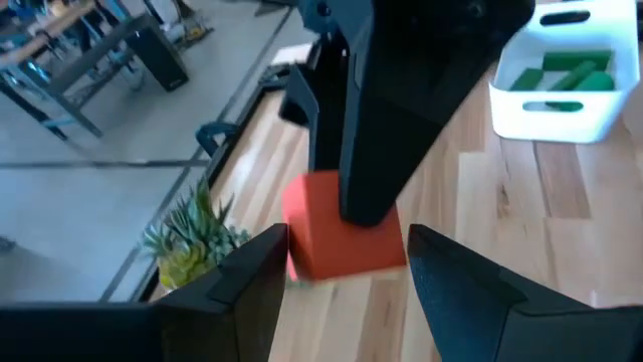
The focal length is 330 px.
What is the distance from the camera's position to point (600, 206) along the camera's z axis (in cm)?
34.2

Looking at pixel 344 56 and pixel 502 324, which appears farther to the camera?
pixel 344 56

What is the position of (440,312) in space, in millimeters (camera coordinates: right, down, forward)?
(30, 33, 83)

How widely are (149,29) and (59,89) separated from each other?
98.0 cm

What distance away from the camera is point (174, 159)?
2506 millimetres

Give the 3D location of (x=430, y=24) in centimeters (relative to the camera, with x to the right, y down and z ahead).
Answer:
(2.9, -4.3, 8.7)

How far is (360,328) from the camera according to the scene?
34.8 centimetres

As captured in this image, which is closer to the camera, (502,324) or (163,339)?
(163,339)

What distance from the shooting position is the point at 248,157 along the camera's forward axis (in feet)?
2.001

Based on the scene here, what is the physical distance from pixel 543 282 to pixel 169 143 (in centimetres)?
284.2

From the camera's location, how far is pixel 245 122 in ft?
2.226

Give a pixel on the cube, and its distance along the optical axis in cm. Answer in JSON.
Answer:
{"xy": [336, 241], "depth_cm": 9.6}

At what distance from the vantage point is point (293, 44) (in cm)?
315.9

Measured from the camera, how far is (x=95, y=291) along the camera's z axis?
6.043 ft

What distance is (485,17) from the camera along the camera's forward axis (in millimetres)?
89

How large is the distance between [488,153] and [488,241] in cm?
13.4

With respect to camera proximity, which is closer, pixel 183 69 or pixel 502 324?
pixel 502 324

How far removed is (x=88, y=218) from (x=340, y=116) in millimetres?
2824
